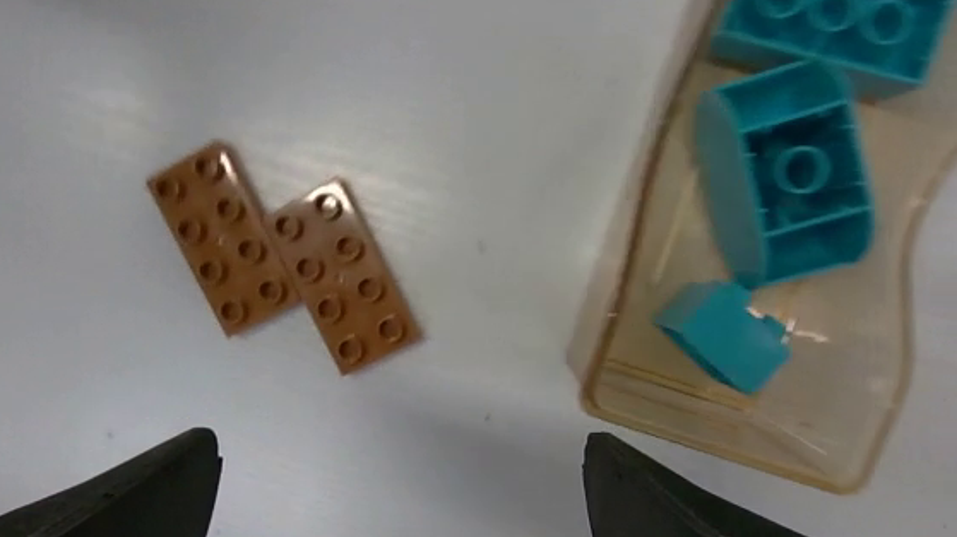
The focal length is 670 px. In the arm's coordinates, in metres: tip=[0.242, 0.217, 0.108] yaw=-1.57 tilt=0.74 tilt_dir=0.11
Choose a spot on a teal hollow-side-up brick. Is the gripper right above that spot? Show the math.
Teal hollow-side-up brick: at (776, 132)
Going straight down, the gripper lands at: (436, 374)
Offset right in the picture: about 0.099 m
Offset up in the picture: about 0.077 m
Picture right, in the arm's axes = (cos(yaw), sin(yaw)) = (cos(-1.57), sin(-1.57)) = (0.001, -1.000)
Picture up, in the arm's axes = (-sin(yaw), cos(yaw)) = (1.000, 0.001)
Move = offset right * picture right + offset up * picture up = 0.099 * (0.001, -1.000) + 0.077 * (1.000, 0.001) = (0.077, -0.099) m
New position = tip + move = (0.242, 0.217) + (0.077, -0.099) = (0.319, 0.118) m
Length of the move = sqrt(0.077^2 + (-0.099)^2) = 0.125 m
Lined up (within 0.02 m)? 0.125 >= 0.02, so no
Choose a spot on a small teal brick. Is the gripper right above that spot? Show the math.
Small teal brick: at (735, 342)
Going straight down, the gripper lands at: (436, 374)
Offset right in the picture: about 0.094 m
Offset up in the picture: about 0.016 m
Picture right, in the arm's axes = (cos(yaw), sin(yaw)) = (cos(-1.57), sin(-1.57)) = (0.001, -1.000)
Picture up, in the arm's axes = (-sin(yaw), cos(yaw)) = (1.000, 0.001)
Move = offset right * picture right + offset up * picture up = 0.094 * (0.001, -1.000) + 0.016 * (1.000, 0.001) = (0.016, -0.094) m
New position = tip + move = (0.242, 0.217) + (0.016, -0.094) = (0.258, 0.123) m
Length of the move = sqrt(0.016^2 + (-0.094)^2) = 0.095 m
Lined up (within 0.02 m)? 0.095 >= 0.02, so no
